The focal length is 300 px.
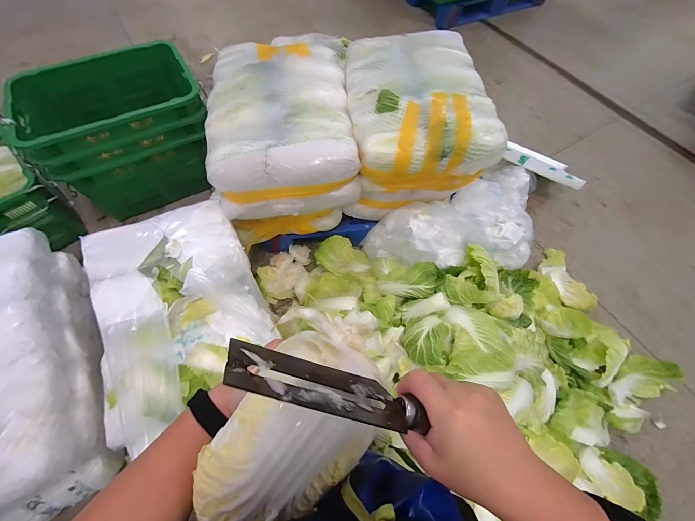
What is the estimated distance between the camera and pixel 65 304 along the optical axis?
3.360ft

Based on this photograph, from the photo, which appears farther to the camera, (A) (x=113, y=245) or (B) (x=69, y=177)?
(B) (x=69, y=177)

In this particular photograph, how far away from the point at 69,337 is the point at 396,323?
113.0 cm

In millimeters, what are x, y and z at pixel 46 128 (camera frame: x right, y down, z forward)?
(-1273, -559, 1252)

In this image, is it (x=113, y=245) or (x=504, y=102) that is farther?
(x=504, y=102)

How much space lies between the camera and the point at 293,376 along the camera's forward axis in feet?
0.697

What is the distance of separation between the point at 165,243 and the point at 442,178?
3.203 ft

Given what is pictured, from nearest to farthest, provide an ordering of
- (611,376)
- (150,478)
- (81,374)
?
(150,478), (81,374), (611,376)

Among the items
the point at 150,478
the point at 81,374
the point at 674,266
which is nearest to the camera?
the point at 150,478

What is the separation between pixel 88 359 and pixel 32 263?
0.372 m

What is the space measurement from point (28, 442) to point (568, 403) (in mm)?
1640

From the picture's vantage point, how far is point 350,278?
1290 millimetres

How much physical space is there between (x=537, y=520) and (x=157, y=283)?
3.451 feet

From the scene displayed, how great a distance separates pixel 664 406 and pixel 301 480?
5.290ft

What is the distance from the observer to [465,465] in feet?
0.726

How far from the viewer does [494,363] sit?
92.0 cm

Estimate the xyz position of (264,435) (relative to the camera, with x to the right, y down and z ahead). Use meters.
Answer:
(-0.066, 0.139, 0.235)

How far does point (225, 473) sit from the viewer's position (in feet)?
0.809

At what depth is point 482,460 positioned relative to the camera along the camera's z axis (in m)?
0.221

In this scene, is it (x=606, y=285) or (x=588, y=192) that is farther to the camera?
(x=588, y=192)

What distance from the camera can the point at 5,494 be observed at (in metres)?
0.715

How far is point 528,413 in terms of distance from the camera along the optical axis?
93.3cm

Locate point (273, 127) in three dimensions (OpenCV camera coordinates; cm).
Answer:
(-24.0, -43.1, 95.8)
